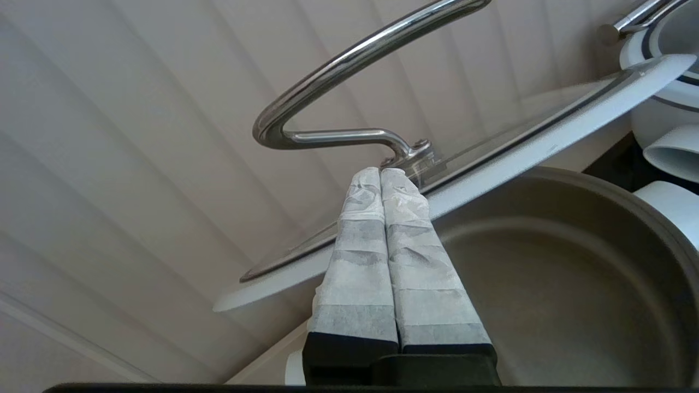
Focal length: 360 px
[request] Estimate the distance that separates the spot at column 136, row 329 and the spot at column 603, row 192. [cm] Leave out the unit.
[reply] 54.0
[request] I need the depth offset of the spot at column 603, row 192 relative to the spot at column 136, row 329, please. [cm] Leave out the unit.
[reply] -13.5
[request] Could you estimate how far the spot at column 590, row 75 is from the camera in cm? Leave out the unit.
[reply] 56.1
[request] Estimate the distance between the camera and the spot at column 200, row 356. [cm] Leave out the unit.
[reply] 49.9
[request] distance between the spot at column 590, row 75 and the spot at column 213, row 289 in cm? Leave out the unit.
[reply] 64.8
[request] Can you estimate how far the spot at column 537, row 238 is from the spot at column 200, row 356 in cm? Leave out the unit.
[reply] 46.6
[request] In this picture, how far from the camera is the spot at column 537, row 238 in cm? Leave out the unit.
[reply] 39.3
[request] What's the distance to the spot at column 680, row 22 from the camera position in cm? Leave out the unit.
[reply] 43.1
